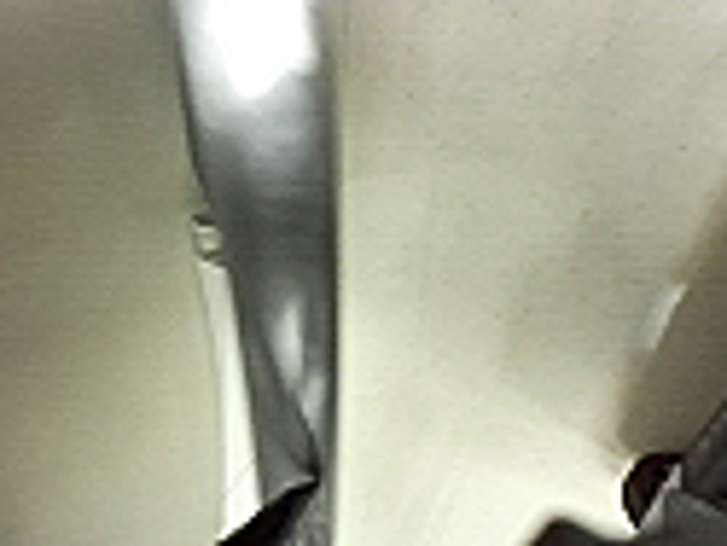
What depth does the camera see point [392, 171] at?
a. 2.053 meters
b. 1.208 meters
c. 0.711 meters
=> c.
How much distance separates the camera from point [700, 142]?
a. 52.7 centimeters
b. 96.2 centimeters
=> a.
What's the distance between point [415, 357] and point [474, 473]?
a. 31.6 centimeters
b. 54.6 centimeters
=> a.
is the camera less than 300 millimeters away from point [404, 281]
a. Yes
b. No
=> b.
